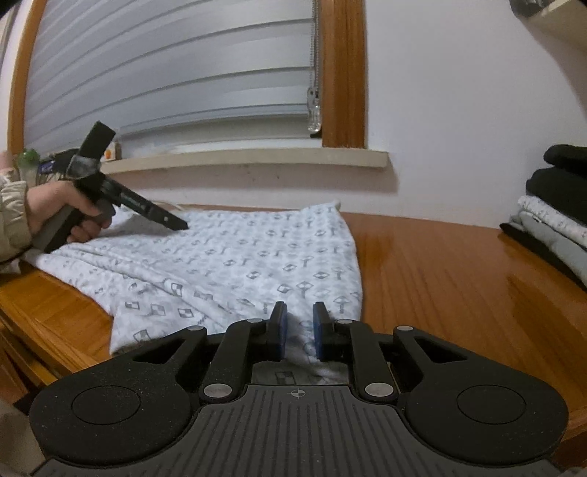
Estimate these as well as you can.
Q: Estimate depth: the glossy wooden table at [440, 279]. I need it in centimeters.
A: 25.9
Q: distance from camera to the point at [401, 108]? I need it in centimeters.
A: 42.5
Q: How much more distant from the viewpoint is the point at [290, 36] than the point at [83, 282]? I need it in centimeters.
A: 24.6
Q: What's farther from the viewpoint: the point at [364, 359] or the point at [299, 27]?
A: point at [299, 27]
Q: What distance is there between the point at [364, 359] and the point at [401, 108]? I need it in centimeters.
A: 48.6
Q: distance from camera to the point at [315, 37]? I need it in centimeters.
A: 44.4
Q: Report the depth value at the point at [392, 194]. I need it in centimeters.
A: 48.3
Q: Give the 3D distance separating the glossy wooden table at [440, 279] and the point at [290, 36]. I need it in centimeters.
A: 54.7
